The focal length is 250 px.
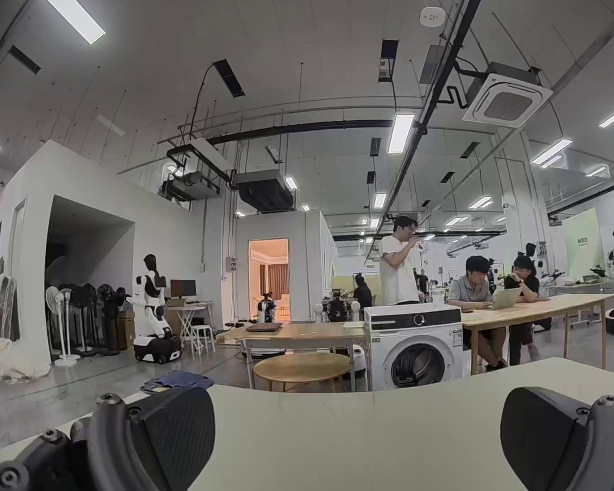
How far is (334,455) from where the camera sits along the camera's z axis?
0.505m

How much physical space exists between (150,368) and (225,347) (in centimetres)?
176.4

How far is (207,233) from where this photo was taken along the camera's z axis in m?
6.358

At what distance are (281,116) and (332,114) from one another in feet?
4.178

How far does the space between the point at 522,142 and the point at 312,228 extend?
683.6 cm

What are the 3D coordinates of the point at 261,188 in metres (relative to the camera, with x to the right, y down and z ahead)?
(-1.053, -1.293, 5.719)

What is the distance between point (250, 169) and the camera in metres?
8.652

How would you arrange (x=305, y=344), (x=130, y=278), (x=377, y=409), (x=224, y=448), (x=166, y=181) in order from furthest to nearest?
(x=166, y=181), (x=130, y=278), (x=305, y=344), (x=377, y=409), (x=224, y=448)

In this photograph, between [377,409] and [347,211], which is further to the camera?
[347,211]

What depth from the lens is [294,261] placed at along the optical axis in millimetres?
6692

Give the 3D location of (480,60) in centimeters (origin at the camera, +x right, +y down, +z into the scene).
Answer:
(316.3, -380.8, 334.7)

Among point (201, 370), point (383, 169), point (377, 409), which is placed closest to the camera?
point (377, 409)

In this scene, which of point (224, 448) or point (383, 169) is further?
point (383, 169)

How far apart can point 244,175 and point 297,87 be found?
7.567 ft

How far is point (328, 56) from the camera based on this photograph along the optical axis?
416.4cm

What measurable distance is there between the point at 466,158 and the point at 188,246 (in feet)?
29.657

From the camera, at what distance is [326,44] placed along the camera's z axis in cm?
387.0

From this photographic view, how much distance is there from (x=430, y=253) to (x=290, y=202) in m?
5.272

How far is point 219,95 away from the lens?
17.051 ft

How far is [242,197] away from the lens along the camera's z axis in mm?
5957

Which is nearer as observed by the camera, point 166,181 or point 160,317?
point 160,317

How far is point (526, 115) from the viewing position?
94.80 inches

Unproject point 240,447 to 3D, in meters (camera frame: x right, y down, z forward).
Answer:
(-0.214, 0.549, 0.550)
